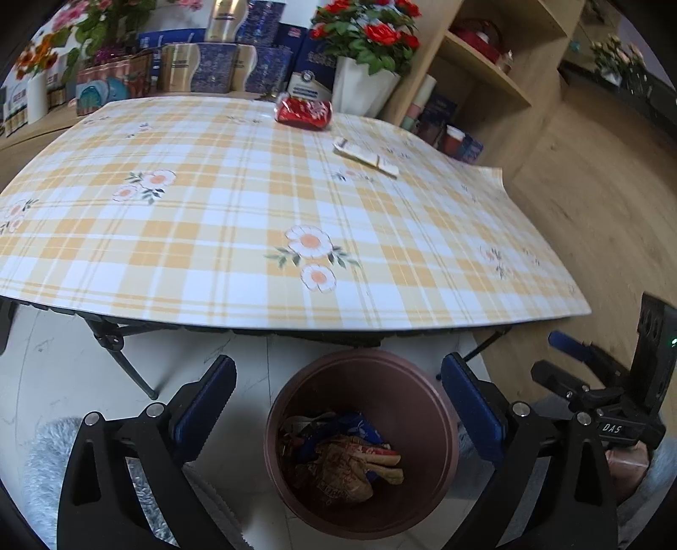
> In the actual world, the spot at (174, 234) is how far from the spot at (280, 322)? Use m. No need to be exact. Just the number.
0.11
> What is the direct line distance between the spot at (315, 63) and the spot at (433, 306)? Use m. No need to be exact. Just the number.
0.85
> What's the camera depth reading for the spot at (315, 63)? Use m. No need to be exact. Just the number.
0.62
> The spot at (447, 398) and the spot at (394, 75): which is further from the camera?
spot at (394, 75)
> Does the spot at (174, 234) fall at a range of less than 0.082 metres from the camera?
no
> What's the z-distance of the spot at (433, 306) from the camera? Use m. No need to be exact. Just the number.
0.22
